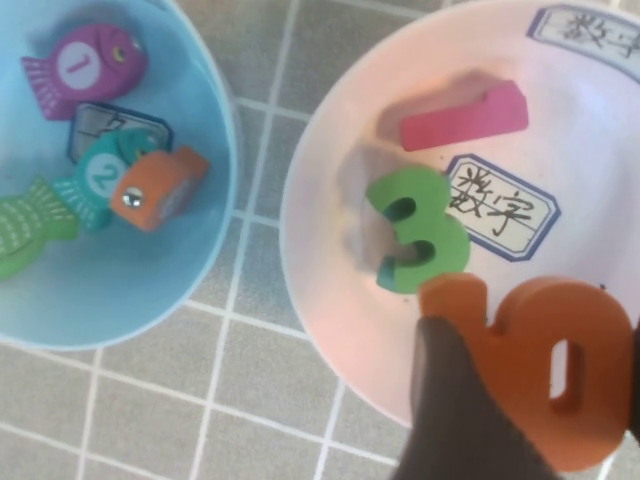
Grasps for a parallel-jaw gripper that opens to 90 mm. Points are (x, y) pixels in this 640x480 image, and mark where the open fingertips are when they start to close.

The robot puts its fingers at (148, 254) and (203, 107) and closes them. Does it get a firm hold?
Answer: Yes

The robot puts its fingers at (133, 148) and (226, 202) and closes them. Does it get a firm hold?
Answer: Yes

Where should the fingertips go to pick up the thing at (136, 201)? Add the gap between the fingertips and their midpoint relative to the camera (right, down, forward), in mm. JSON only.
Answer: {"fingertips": [[134, 154], [218, 214]], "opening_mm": 36, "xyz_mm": [-47, -22, 212]}

